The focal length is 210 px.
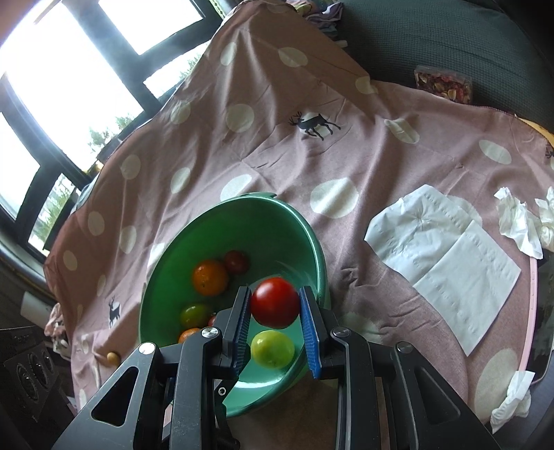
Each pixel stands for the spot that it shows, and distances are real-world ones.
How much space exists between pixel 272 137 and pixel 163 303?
1.154 ft

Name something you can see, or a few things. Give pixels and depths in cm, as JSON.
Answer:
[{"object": "small yellow fruit", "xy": [113, 357], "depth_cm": 26.4}, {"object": "red tomato", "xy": [275, 302], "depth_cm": 10.5}]

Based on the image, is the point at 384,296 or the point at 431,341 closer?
the point at 431,341

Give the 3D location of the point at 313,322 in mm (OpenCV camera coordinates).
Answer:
(16, 36, 85)

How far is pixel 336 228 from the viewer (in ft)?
0.77

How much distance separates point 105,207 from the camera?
452mm

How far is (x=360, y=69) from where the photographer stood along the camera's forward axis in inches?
13.86

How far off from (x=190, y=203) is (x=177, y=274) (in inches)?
8.31

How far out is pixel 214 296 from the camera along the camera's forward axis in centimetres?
24.0

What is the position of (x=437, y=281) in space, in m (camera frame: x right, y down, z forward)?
(0.143, 0.039, 0.149)

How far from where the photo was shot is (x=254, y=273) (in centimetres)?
24.5

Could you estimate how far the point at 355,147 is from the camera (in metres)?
0.31

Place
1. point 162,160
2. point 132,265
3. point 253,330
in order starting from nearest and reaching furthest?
point 253,330
point 132,265
point 162,160

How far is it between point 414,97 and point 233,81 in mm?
395

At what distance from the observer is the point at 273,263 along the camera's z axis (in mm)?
236

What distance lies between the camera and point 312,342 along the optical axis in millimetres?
77

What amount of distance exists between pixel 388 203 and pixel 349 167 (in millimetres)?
92

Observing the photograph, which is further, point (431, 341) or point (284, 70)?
point (284, 70)
